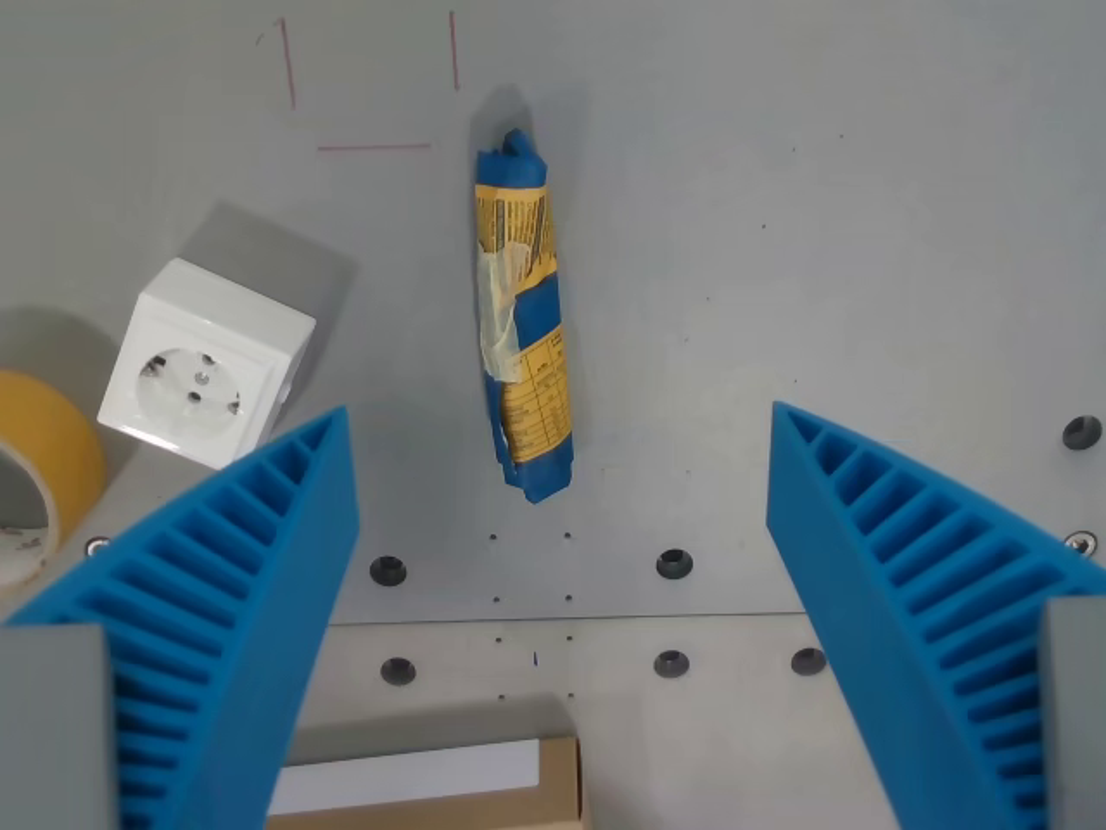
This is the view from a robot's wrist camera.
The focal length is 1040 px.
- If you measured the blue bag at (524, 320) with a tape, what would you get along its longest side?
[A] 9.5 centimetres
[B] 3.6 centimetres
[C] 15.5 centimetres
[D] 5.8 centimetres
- C
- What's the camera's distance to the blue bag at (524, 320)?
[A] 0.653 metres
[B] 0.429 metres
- B
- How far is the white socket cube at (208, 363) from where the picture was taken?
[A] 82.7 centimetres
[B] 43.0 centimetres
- B
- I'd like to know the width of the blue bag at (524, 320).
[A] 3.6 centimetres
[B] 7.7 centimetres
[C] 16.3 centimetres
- A
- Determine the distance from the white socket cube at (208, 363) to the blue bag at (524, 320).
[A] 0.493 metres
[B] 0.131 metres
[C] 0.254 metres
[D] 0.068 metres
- B
